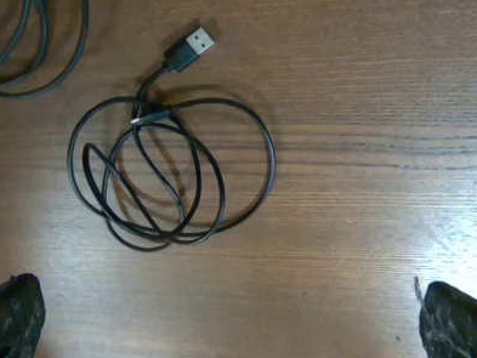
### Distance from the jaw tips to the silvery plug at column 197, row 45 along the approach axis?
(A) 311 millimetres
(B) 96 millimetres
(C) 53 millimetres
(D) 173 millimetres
D

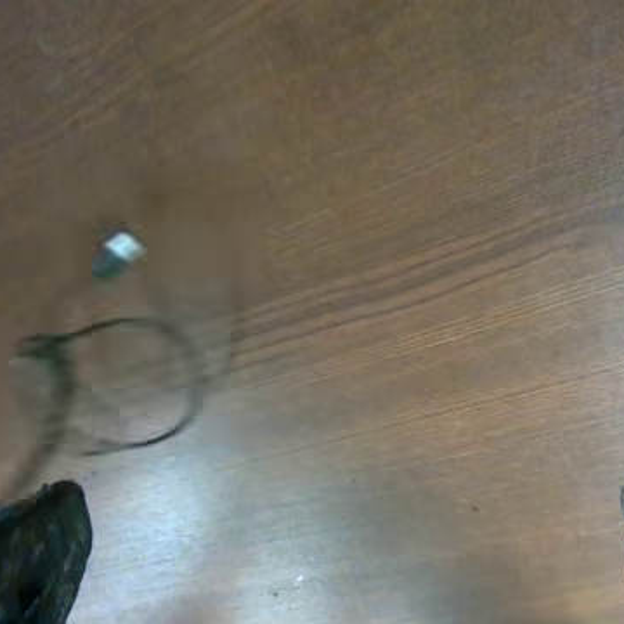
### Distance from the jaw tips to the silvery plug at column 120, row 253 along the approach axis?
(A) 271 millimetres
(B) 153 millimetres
A

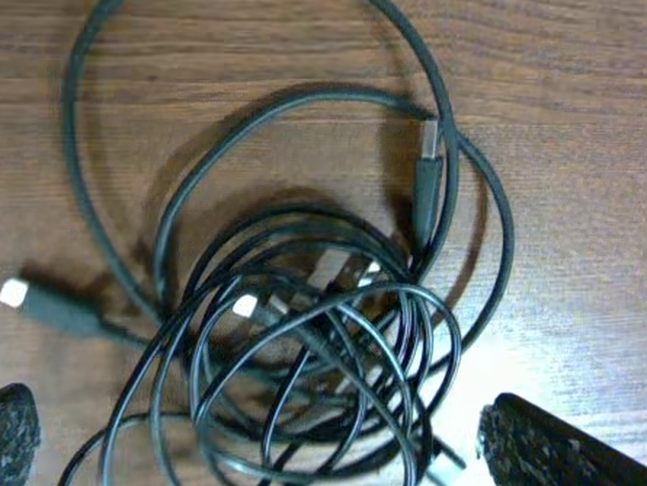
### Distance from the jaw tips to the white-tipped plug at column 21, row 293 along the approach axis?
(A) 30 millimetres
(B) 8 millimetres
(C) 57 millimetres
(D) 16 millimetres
C

